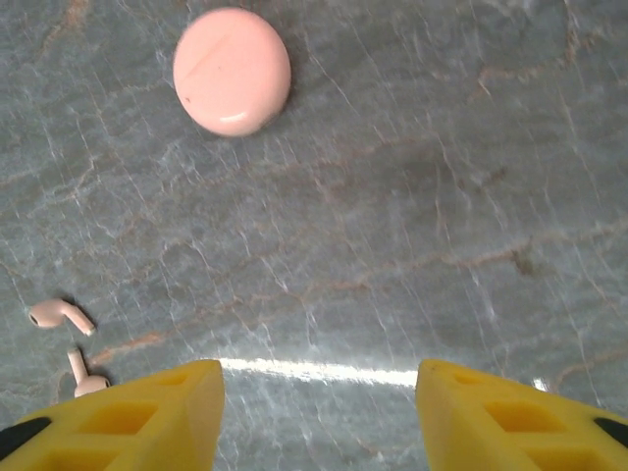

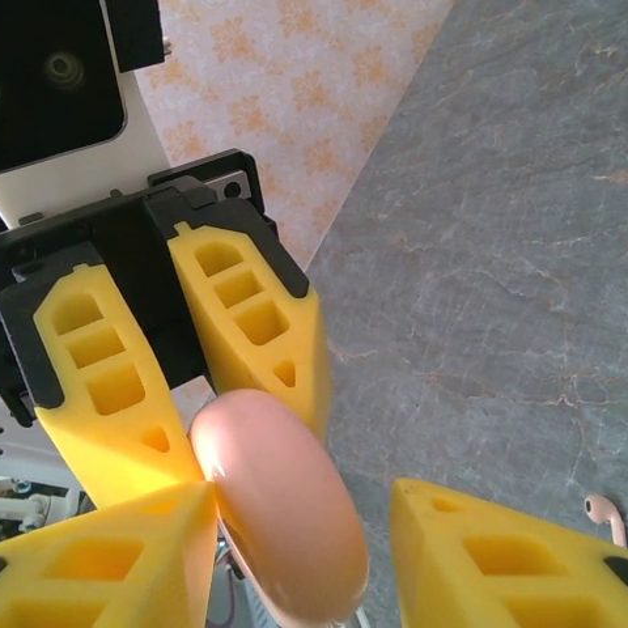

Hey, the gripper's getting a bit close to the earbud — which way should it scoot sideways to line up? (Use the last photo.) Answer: right
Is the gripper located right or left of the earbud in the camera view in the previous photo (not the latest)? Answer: right
